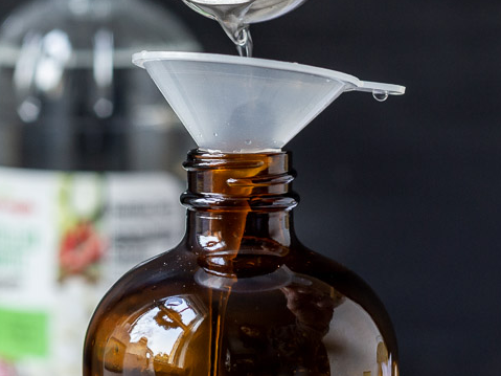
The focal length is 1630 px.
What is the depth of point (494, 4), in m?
0.651
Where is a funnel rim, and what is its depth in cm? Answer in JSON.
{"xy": [273, 66], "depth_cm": 38.0}
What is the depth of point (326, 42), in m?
0.650
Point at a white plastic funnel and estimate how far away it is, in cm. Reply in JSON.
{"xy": [247, 97], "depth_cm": 38.9}
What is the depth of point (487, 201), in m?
0.660
